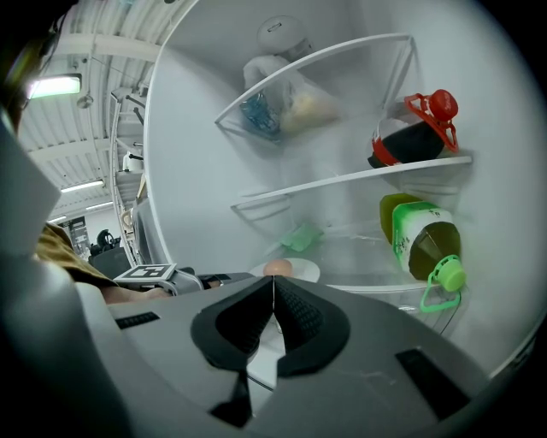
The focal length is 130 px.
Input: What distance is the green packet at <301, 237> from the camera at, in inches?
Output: 15.8 inches
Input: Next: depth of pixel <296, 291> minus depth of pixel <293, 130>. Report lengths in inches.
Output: -12.3 inches
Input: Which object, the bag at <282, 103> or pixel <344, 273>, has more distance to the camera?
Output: pixel <344, 273>
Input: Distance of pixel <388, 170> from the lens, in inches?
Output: 4.6 inches
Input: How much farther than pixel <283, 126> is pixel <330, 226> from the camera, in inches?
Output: 3.4 inches
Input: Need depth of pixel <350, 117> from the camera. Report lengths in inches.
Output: 12.8 inches
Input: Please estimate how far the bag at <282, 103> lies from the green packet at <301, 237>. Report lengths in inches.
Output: 16.1 inches
